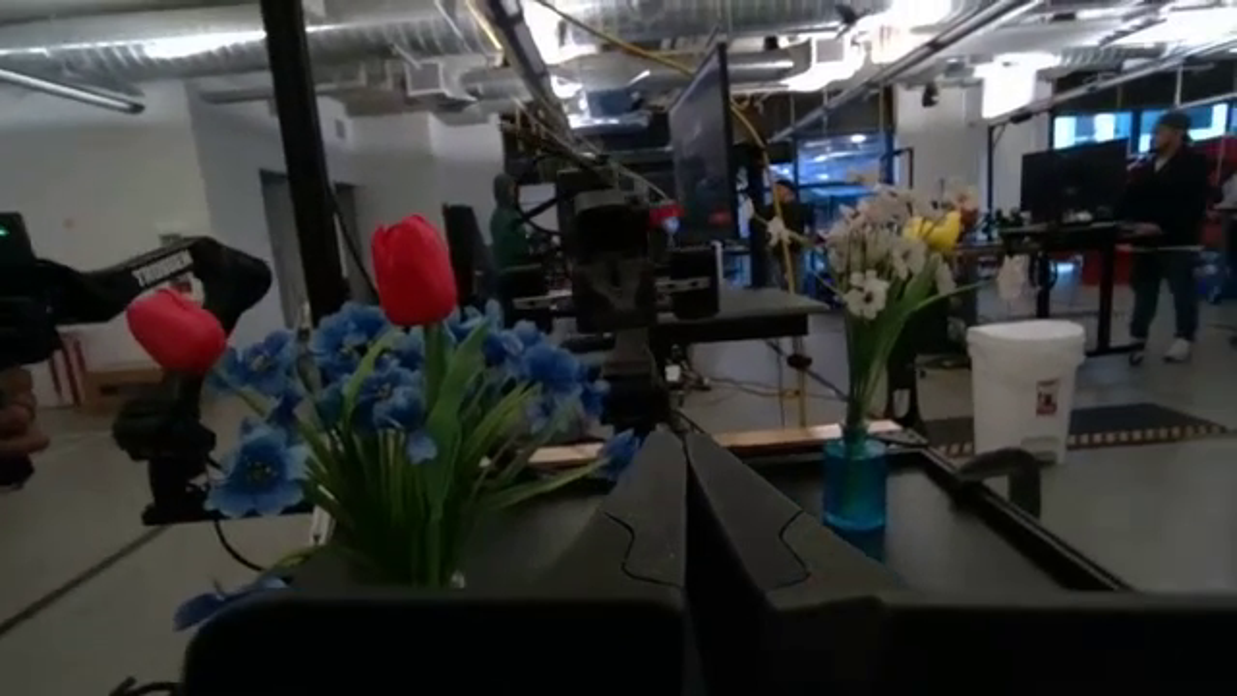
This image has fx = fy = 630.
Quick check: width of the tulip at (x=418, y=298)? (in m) around 0.030 meters
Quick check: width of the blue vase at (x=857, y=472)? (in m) around 0.061 meters
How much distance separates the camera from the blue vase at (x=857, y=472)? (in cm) around 63.8 centimeters
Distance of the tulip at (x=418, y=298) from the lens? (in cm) around 26.3 centimeters
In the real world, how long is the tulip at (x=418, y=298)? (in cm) around 4.3 centimeters
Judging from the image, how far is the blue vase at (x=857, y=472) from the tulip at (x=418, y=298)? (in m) around 0.515 meters
